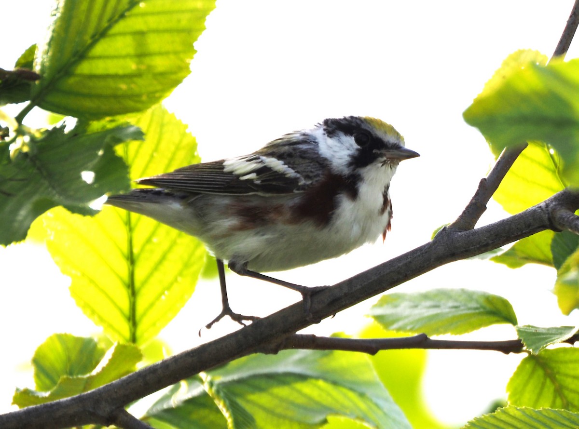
the green leaf at [130, 246], width
Report lengths in inches. Leave out the unit.
2.0
What is the distance between the green leaf at [130, 246] and the bird at [282, 201], measured point to point, in inches? Leave out the unit.
3.4
Measure longest side of the green leaf at [130, 246]. Report lengths in inches. Leave out the unit.
2.8
Is the thin twig at [394, 344] or the bird at [282, 201] the nearer one?
thin twig
